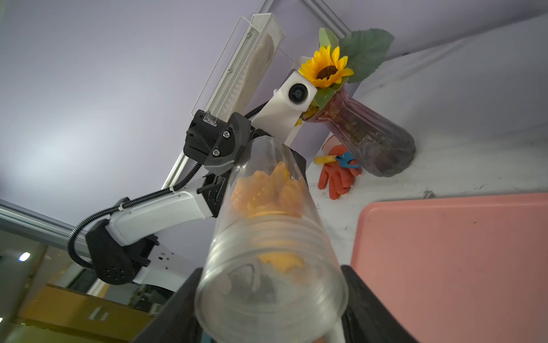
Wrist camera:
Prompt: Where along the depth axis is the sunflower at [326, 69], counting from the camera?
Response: The sunflower at [326, 69] sits 30.6 centimeters from the camera.

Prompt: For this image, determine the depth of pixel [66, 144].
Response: The camera is separated from pixel [66, 144] by 59.7 centimeters.

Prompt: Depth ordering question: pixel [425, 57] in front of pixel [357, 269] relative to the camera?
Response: Nope.

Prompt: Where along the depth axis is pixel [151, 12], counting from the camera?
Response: Measured from the camera, pixel [151, 12] is 54.3 centimeters away.

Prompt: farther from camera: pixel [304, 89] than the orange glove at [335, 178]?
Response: Nope.

